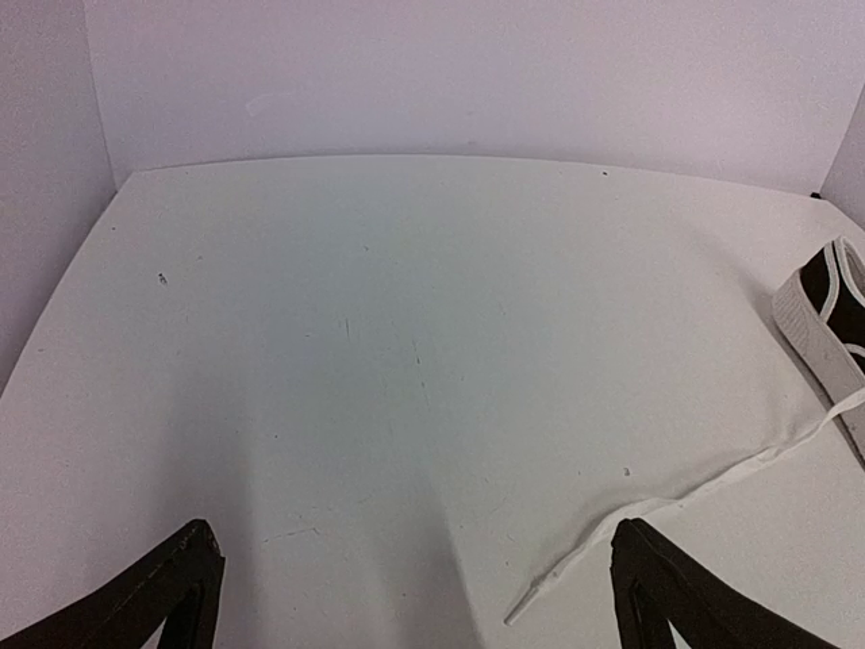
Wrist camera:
Is the shoe sitting left or right of the fingertips?
Answer:
right
Tell me whether the jaws would still fall short of the shoe once pushed 400 millimetres along their axis.
Answer:
nope
